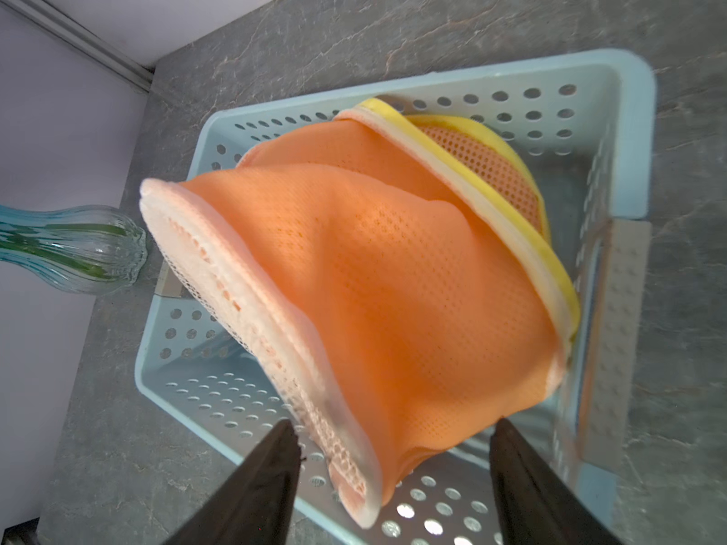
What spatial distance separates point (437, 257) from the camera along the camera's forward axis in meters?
0.111

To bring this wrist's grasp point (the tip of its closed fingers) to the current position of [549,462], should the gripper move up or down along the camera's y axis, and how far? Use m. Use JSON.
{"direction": "down", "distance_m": 0.051}

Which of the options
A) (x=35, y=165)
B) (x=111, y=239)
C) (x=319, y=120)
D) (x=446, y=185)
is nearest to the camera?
(x=446, y=185)

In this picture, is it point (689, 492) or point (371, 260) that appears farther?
point (689, 492)

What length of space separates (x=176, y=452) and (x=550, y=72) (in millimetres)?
440

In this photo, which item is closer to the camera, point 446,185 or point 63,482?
point 446,185

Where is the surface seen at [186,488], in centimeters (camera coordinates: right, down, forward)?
(-17.6, 20.2, 33.0)

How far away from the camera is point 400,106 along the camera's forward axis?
0.175 meters

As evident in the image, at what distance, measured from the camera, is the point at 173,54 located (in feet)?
1.753

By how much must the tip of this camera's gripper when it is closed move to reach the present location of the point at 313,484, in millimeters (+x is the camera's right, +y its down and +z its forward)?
(-34, 51, 63)

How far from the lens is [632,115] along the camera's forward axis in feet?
0.341

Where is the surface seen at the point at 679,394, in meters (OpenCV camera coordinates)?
(0.160, 0.058, 0.142)

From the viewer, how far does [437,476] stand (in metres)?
0.178

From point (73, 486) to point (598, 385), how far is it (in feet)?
2.058

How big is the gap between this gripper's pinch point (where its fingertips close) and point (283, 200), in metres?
0.080

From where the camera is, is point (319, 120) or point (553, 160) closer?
point (553, 160)

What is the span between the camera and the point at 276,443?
90 mm

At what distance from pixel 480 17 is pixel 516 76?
0.494ft

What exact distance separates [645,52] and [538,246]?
0.167 m

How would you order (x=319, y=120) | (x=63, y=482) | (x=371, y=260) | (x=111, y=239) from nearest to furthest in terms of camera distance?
1. (x=371, y=260)
2. (x=319, y=120)
3. (x=111, y=239)
4. (x=63, y=482)

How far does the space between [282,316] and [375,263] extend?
36mm

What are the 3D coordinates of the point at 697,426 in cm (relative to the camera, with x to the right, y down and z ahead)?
(16.4, 7.1, 13.7)

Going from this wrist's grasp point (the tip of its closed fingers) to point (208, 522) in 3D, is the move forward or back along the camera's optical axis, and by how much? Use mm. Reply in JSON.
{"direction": "back", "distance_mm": 30}

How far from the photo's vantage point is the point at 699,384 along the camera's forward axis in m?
0.139

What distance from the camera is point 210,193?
0.356 feet

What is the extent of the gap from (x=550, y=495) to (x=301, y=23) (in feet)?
1.467

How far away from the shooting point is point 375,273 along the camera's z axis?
0.110 meters
